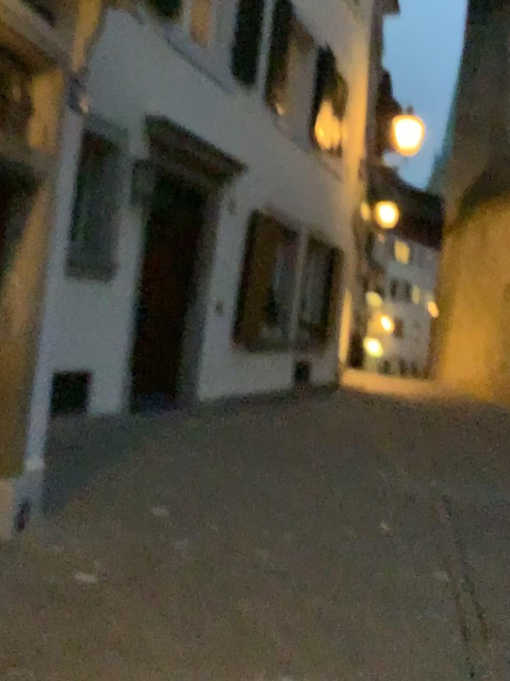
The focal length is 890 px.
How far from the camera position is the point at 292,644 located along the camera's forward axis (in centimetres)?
377

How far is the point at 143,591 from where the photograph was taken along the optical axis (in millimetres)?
4100

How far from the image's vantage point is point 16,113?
14.1 feet

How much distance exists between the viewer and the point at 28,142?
4.46 m

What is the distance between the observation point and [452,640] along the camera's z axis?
4066 mm

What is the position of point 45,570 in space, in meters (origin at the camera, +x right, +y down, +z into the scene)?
(-0.97, 1.06, 4.16)

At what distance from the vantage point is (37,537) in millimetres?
4646

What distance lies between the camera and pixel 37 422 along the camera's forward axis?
474 cm

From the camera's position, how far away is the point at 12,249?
4572 millimetres

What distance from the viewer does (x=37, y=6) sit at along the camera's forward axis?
4106 millimetres
